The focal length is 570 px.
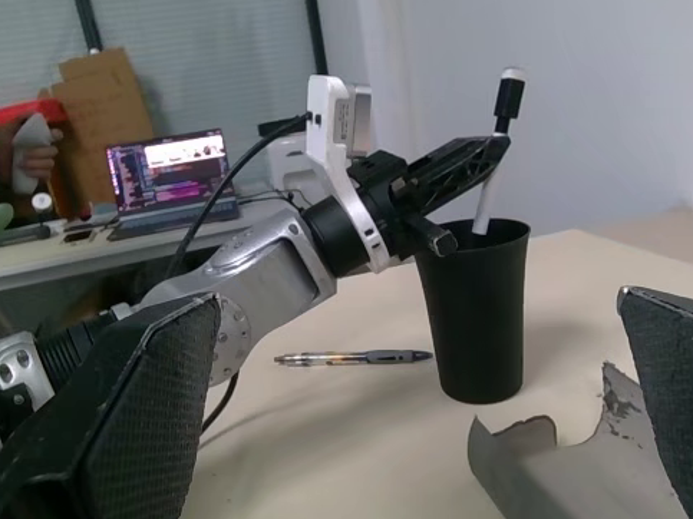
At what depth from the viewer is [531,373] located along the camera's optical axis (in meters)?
0.423

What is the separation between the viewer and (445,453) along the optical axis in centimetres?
34.5

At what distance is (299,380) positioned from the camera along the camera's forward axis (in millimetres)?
469

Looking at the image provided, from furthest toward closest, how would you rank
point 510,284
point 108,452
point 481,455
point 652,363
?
point 510,284 > point 481,455 > point 652,363 > point 108,452

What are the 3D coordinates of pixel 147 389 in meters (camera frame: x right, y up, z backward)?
(-0.025, -0.016, -0.071)

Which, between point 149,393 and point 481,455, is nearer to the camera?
point 149,393

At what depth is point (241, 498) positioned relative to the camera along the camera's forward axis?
339 mm

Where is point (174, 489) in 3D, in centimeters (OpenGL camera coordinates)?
(-2.4, -3.1, -7.7)

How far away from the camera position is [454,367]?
0.393 m

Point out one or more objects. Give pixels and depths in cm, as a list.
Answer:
- dark marker (353, 357): 48.2 cm

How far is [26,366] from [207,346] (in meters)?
0.241

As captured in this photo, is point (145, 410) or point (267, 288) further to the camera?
point (267, 288)

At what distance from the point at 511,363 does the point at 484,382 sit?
0.076ft

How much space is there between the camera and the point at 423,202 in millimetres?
355

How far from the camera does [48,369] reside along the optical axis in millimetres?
294

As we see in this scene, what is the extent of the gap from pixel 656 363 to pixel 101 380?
80mm

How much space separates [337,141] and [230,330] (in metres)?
0.125

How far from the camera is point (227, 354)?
0.329m
